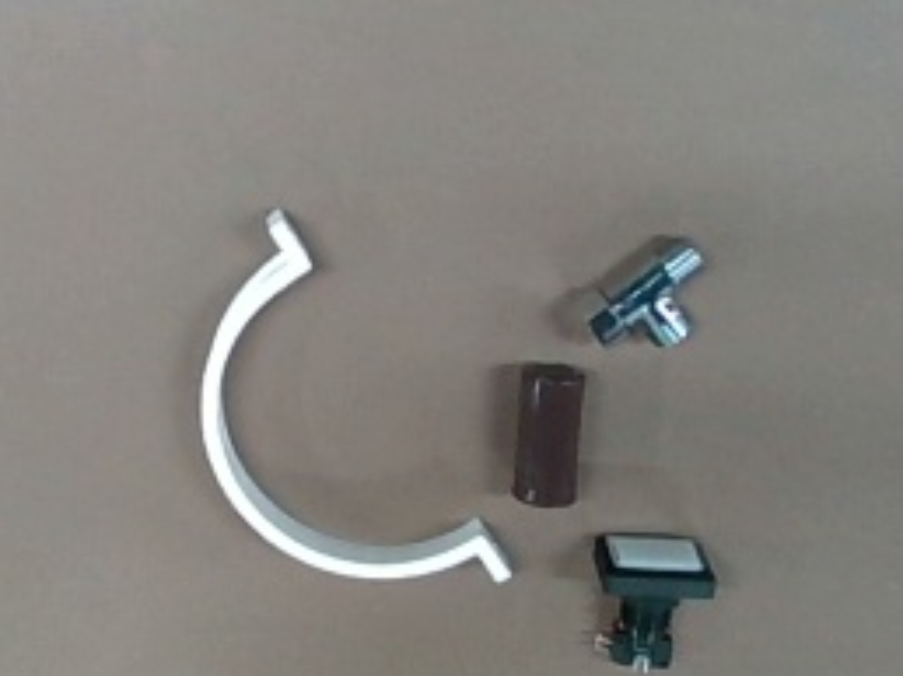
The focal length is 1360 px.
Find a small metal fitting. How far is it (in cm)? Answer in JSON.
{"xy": [642, 285], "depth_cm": 60.5}
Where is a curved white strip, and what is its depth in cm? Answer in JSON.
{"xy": [309, 544], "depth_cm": 63.6}
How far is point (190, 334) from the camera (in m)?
0.64
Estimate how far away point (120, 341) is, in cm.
63.7
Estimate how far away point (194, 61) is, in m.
0.61
